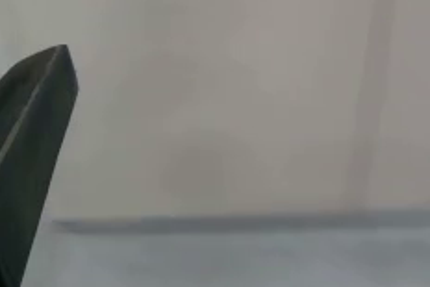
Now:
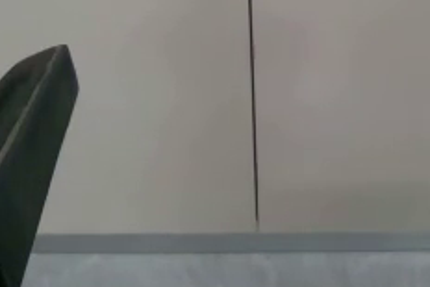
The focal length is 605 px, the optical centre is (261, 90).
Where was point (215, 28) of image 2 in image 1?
[350, 39]
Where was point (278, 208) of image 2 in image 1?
[373, 190]
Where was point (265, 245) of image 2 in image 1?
[350, 222]
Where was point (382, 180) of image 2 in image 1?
out of view
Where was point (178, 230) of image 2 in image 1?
[283, 211]
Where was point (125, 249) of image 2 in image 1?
[223, 229]
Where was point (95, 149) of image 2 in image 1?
[225, 142]
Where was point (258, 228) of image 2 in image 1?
[352, 208]
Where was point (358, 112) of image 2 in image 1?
out of view
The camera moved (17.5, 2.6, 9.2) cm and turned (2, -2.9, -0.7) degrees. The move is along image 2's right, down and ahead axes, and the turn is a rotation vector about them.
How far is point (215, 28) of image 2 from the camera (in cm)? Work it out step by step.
Same point in image 1: (350, 39)
Lens distortion: small
Corrected for the turn = (350, 39) rotated by (-2, 2.9, 0.7) degrees = (382, 61)
Disparity in x = 382 − 215 = 167 px
Pixels from centre = 382 − 261 = 121 px
Depth = (focal length × move right − pixels from centre × move ahead) ÷ disparity = (605 × 17.5 − 121 × 9.2) ÷ 167 = (10587.5 − 1113.2) ÷ 167 = 9474.3 ÷ 167 = 56.7 cm
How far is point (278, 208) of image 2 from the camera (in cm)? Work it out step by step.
Same point in image 1: (373, 190)
Lens distortion: small
Corrected for the turn = (373, 190) rotated by (-2, 2.9, 0.7) degrees = (404, 215)
Disparity in x = 404 − 278 = 126 px
Pixels from centre = 404 − 261 = 143 px
Depth = (focal length × move right − pixels from centre × move ahead) ÷ disparity = (605 × 17.5 − 143 × 9.2) ÷ 126 = (10587.5 − 1315.6) ÷ 126 = 9271.9 ÷ 126 = 73.6 cm
